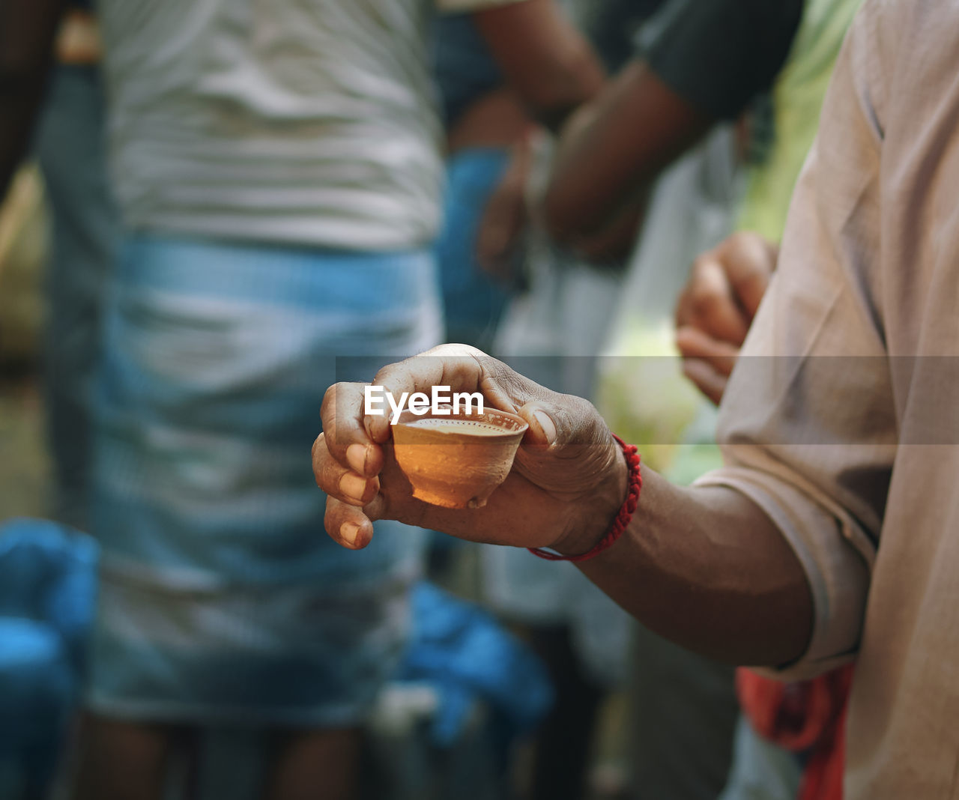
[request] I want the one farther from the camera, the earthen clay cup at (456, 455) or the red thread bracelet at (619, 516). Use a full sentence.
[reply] Between the earthen clay cup at (456, 455) and the red thread bracelet at (619, 516), the one lying at greater depth is the red thread bracelet.
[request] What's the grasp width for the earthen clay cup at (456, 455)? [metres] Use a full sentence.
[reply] Measured across, the earthen clay cup at (456, 455) comes to 0.057m.
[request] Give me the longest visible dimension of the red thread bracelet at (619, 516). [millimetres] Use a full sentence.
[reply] Measured along its longest side, the red thread bracelet at (619, 516) is about 69mm.
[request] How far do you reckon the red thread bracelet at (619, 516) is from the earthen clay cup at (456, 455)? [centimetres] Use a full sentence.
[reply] The distance from the red thread bracelet at (619, 516) to the earthen clay cup at (456, 455) is 15.1cm.
